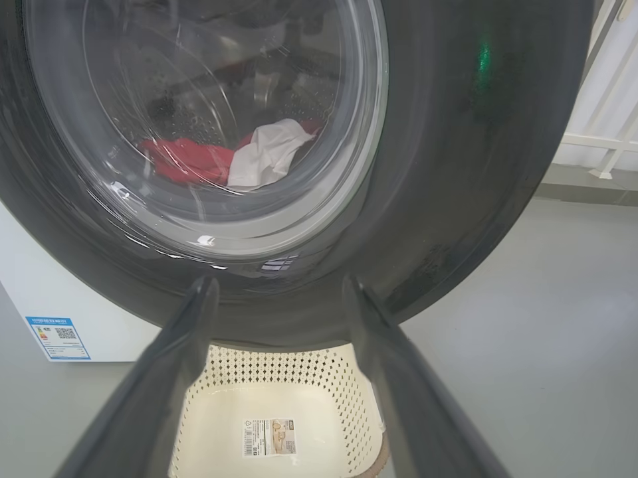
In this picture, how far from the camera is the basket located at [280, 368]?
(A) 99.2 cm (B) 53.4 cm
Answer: (B) 53.4 cm
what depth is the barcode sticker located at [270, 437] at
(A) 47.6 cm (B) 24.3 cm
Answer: (A) 47.6 cm
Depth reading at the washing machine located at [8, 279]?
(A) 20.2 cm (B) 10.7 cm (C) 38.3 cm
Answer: (C) 38.3 cm
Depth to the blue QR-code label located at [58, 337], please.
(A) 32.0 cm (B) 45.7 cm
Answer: (B) 45.7 cm
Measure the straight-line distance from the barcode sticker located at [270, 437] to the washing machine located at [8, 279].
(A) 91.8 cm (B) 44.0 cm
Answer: (B) 44.0 cm
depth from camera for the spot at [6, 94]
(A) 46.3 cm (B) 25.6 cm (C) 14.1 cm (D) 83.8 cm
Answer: (B) 25.6 cm
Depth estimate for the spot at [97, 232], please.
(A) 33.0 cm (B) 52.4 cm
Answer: (A) 33.0 cm
